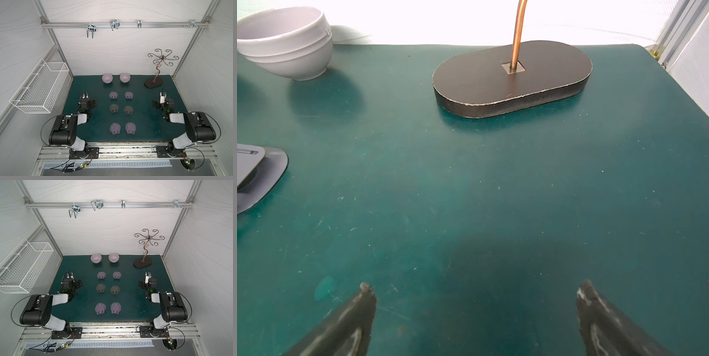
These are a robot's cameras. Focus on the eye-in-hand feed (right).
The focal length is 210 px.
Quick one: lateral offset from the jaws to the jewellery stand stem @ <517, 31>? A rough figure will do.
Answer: 4 centimetres right
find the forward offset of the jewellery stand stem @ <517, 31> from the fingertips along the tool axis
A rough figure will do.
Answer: 23 centimetres
